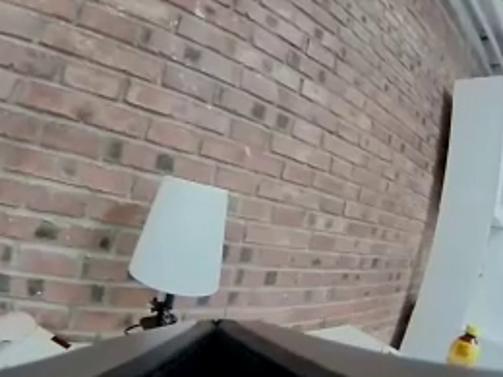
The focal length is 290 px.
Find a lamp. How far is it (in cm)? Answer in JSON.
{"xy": [177, 260], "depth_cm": 43.5}
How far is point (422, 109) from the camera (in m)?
1.17
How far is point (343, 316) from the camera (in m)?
0.99
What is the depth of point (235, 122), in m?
0.67
